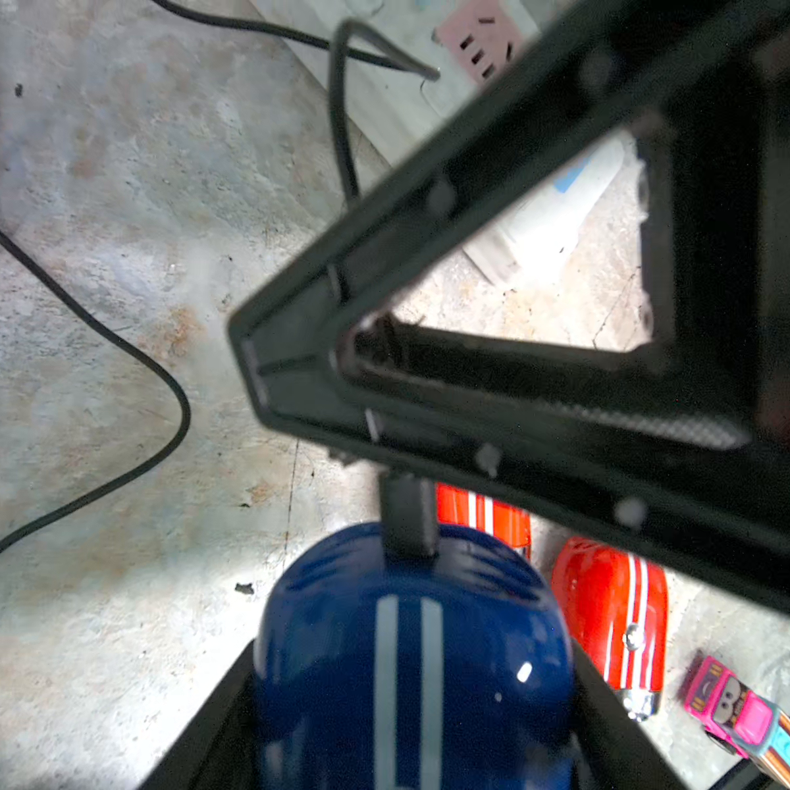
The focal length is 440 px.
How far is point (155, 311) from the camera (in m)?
0.157
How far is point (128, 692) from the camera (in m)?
0.150
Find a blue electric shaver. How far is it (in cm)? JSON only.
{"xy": [411, 669], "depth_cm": 6.5}
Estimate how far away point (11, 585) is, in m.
0.140
